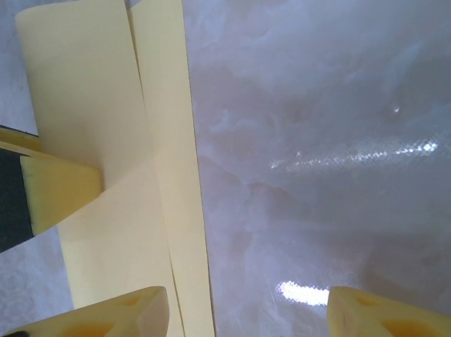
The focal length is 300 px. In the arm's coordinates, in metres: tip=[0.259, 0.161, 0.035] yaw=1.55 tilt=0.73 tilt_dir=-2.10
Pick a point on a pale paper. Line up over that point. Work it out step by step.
Pale paper: pixel (156, 19)
Going straight down, the gripper lands at: (292, 273)
Gap right in the picture ≈ -0.072 m
Gap up in the picture ≈ 0.108 m
Picture right, in the arm's axes = (cos(yaw), sin(yaw)) = (cos(1.55), sin(1.55)) = (0.021, 1.000)
Picture up, in the arm's axes = (-sin(yaw), cos(yaw)) = (-1.000, 0.021)
Move = gap right × picture right + gap up × picture up = -0.072 × (0.021, 1.000) + 0.108 × (-1.000, 0.021) = (-0.110, -0.070) m
Target = tip + move = (0.259, 0.161) + (-0.110, -0.070) = (0.149, 0.091) m
Distance to move = √((-0.110)² + (-0.070)²) = 0.130 m
Lined up to begin with (within 0.02 m)? 0.130 ≥ 0.02, so no
